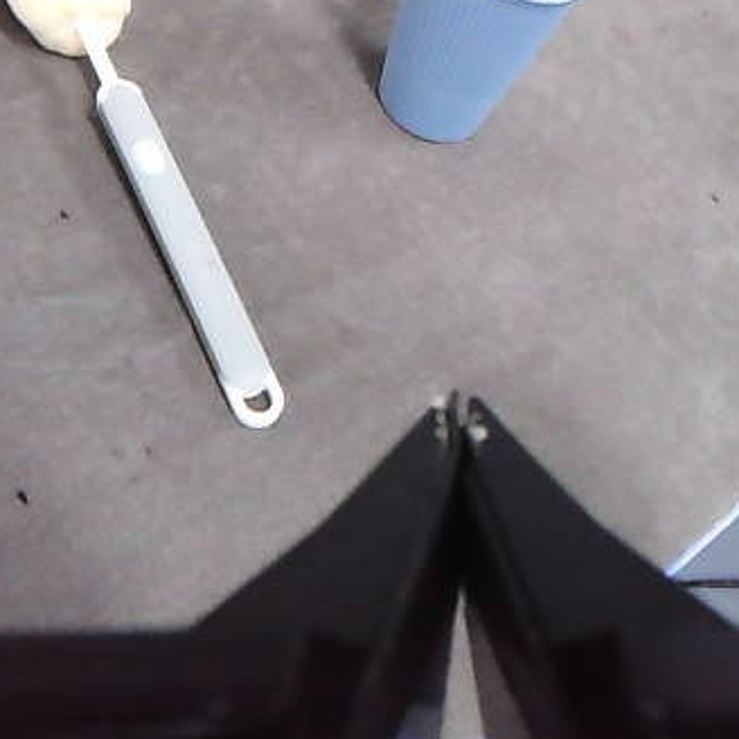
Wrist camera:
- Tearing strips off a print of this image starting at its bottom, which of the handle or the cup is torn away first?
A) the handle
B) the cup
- A
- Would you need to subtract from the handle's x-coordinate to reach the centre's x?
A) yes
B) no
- B
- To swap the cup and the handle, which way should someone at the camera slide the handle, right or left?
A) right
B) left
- A
